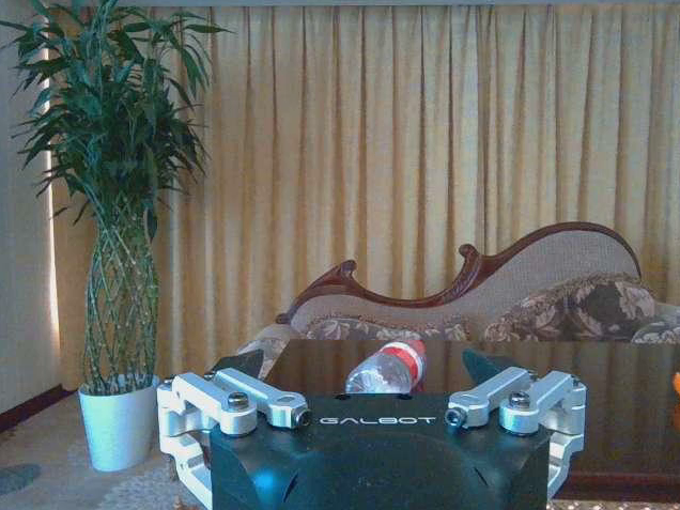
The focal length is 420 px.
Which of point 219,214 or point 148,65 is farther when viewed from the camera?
point 219,214

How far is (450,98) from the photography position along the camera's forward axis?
242.8cm

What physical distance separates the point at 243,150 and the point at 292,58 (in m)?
0.608

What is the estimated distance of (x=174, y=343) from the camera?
251.2 centimetres

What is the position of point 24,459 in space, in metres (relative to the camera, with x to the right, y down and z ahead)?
(-1.437, 0.930, 1.900)

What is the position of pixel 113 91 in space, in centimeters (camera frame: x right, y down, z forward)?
(-91.2, -66.0, 169.8)

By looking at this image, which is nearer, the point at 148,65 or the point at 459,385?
the point at 459,385

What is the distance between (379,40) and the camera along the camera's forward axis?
244.9 cm

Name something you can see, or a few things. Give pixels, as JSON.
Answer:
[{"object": "clear plastic bottle", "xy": [385, 369]}]

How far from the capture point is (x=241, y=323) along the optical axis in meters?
2.556

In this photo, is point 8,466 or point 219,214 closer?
point 8,466

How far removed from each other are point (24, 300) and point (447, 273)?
2386 mm

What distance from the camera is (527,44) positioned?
245.6 cm

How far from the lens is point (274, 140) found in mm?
2489

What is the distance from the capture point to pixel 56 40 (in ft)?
5.263

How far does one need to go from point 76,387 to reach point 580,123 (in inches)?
133.92

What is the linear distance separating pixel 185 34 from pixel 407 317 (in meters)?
2.062

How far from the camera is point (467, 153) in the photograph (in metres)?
2.412
